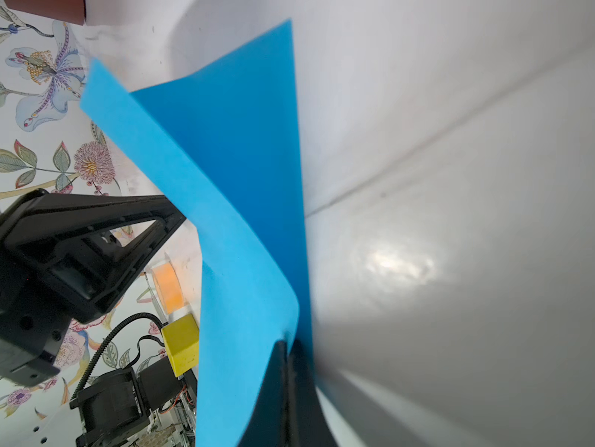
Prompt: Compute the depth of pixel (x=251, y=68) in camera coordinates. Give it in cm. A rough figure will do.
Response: 6 centimetres.

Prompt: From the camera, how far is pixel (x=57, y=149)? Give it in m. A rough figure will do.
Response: 0.50 metres.

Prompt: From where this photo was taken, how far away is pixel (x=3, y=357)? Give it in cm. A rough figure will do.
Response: 11 centimetres.

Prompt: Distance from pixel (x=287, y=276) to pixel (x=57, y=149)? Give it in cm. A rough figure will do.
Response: 68 centimetres.

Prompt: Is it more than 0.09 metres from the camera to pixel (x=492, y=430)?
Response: No.

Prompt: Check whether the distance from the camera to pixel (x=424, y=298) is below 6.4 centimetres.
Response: Yes.

